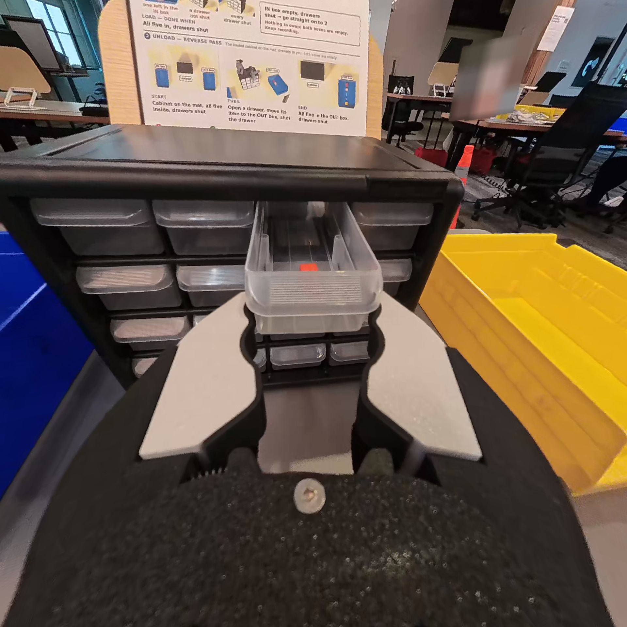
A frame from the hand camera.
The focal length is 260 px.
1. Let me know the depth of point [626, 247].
233.3 cm
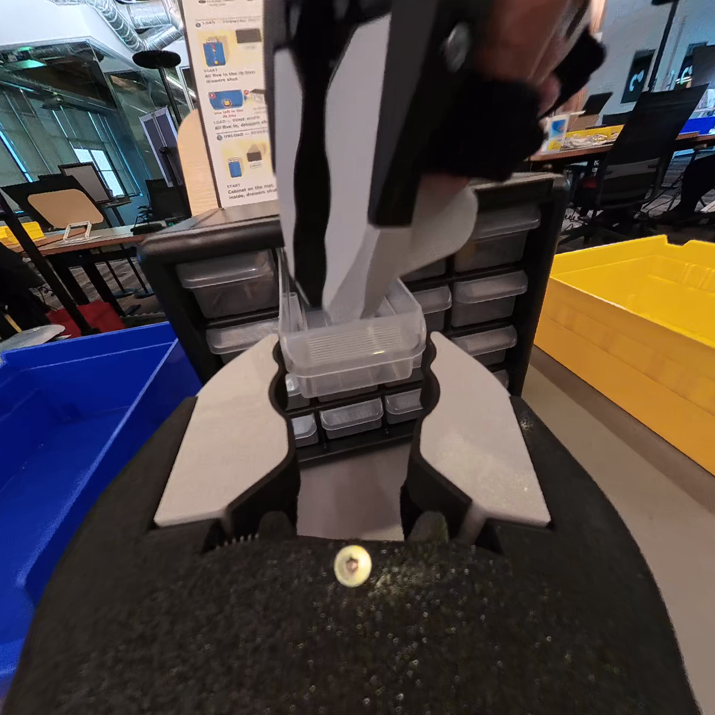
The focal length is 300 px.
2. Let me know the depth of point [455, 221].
11.1 cm
